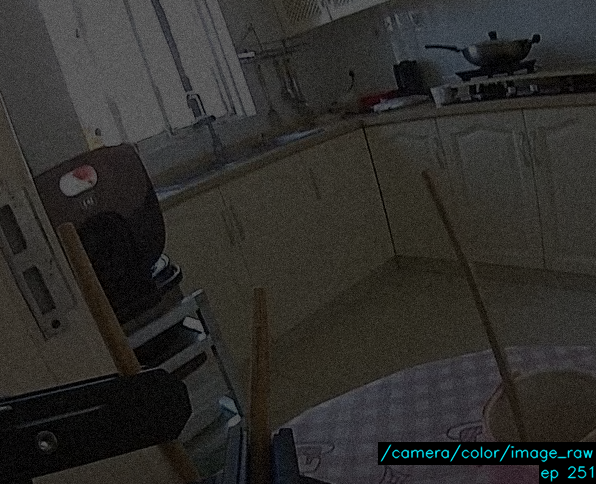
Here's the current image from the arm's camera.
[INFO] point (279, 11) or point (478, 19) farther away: point (279, 11)
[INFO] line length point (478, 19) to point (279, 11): 1.1 m
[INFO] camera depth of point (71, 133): 1.9 m
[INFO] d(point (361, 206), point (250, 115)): 0.8 m
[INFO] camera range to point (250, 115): 2.6 m
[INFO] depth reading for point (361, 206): 2.3 m
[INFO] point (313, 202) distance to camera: 2.1 m
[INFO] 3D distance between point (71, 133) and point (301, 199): 1.0 m
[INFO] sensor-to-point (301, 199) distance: 2.0 m
